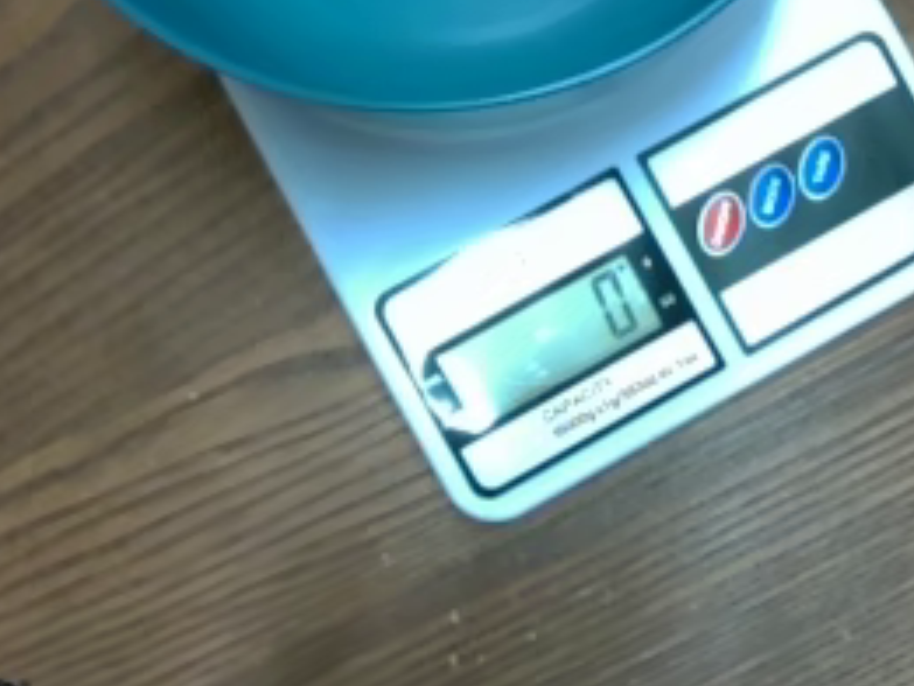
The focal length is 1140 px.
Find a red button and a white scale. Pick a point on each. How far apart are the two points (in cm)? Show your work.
Red button: pixel (719, 215), depth ≈ 27.7 cm
White scale: pixel (611, 243), depth ≈ 27.5 cm
Gap in the image plane ≈ 2.7 cm
Depth gap = 27.7 − 27.5 = 0.2 cm
Distance = √(gap in the image plane² + depth gap²) = √(2.7² + 0.2²) = 2.7 cm
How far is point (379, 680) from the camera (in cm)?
28.2
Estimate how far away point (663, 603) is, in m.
0.28
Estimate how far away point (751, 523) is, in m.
0.29
